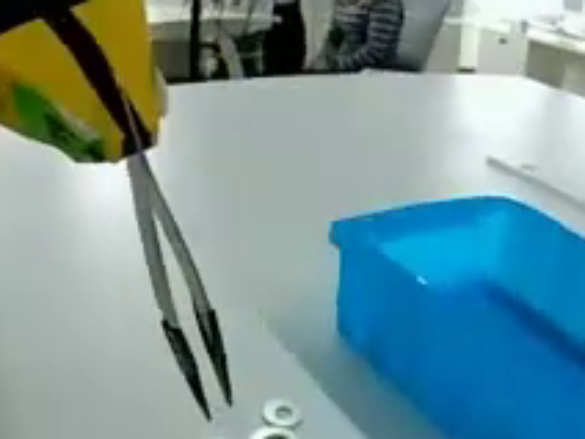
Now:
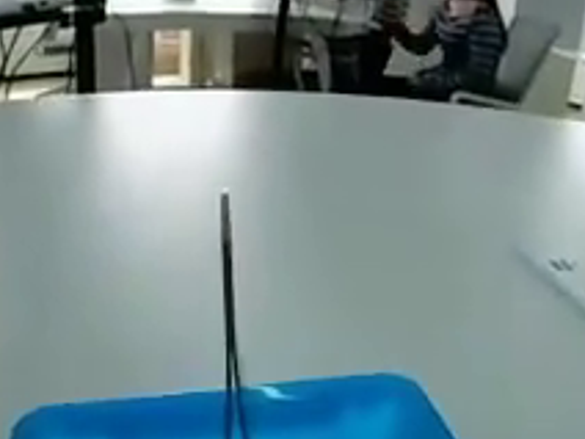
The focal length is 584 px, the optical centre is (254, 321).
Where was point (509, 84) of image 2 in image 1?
[409, 55]
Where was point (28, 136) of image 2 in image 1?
hidden
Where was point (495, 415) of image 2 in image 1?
hidden
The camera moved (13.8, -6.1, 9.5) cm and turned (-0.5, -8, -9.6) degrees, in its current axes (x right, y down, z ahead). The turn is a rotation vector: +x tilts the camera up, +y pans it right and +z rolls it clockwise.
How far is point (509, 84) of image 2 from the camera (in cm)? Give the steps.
In image 1: (409, 55)
Lens distortion: too large to triangulate
Depth by eye ≈ 189.5 cm
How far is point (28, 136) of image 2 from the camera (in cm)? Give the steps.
In image 1: hidden, so can't triangulate
Depth by eye ≈ 52.4 cm
